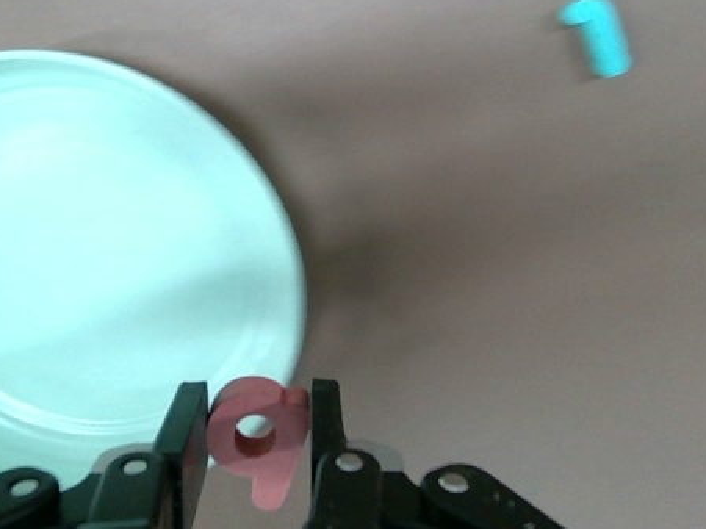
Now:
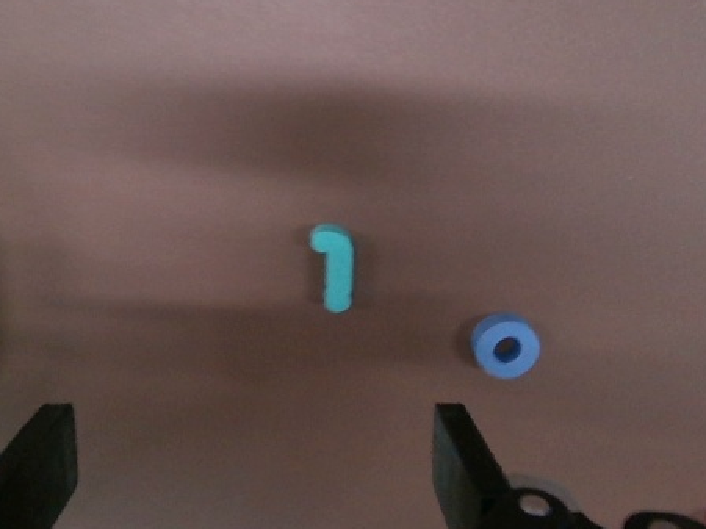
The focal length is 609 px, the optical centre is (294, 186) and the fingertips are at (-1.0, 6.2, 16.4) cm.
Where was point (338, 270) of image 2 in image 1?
[606, 33]
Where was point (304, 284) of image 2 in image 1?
[571, 66]
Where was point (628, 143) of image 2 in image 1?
out of view
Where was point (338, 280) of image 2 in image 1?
[610, 43]
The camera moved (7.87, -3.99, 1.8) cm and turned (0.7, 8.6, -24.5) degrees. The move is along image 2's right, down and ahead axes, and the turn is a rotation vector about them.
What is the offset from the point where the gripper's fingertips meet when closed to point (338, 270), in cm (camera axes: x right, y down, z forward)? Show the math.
In image 1: (606, 33)
Lens distortion: small
Corrected for the turn = (606, 33) rotated by (-0.7, -8.6, 24.5) degrees = (531, 165)
Disparity in x = 531 − 338 = 193 px
Pixels from centre = 531 − 294 = 237 px
Depth = (focal length × move right − pixels from centre × move ahead) ÷ disparity = (609 × 7.87 − 237 × 1.8) ÷ 193 = (4792.83 − 426.6) ÷ 193 = 4366.23 ÷ 193 = 22.6 cm
Right of the camera = (x − centre x) × depth ÷ focal length = (338 − 294) × 22.6 ÷ 609 = 1.6 cm
Down from the camera = (y − centre y) × depth ÷ focal length = (270 − 186) × 22.6 ÷ 609 = 3.1 cm
From the fingertips = (right, down, depth) − fingertips = (1.6, 3.1, 22.6) − (-1.0, 6.2, 16.4) = (2.6, -3.1, 6.2) cm
Between the fingers? no
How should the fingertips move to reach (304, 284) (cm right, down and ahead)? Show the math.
In image 1: (571, 66)
Lens distortion: small
Corrected for the turn = (571, 66) rotated by (-0.7, -8.6, 24.5) degrees = (490, 180)
Disparity in x = 490 − 304 = 186 px
Pixels from centre = 490 − 294 = 196 px
Depth = (focal length × move right − pixels from centre × move ahead) ÷ disparity = (609 × 7.87 − 196 × 1.8) ÷ 186 = (4792.83 − 352.8) ÷ 186 = 4440.03 ÷ 186 = 23.9 cm
Right of the camera = (x − centre x) × depth ÷ focal length = (304 − 294) × 23.9 ÷ 609 = 0.4 cm
Down from the camera = (y − centre y) × depth ÷ focal length = (284 − 186) × 23.9 ÷ 609 = 3.8 cm
From the fingertips = (right, down, depth) − fingertips = (0.4, 3.8, 23.9) − (-1.0, 6.2, 16.4) = (1.4, -2.4, 7.5) cm
Between the fingers? no
